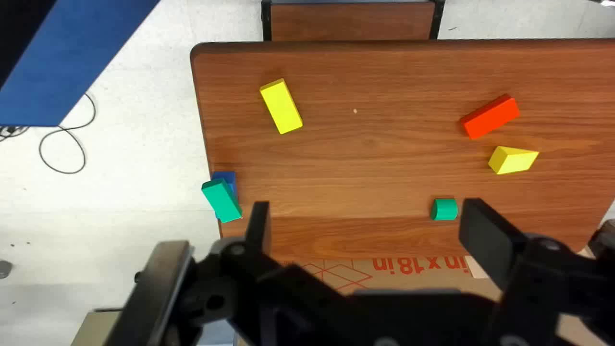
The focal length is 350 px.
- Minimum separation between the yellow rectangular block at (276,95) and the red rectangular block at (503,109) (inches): 7.9 inches
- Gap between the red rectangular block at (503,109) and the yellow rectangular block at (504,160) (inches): 1.4 inches
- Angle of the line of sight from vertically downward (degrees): 35 deg
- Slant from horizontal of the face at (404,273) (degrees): 82 deg
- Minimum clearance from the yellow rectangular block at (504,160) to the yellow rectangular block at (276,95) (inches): 10.3 inches
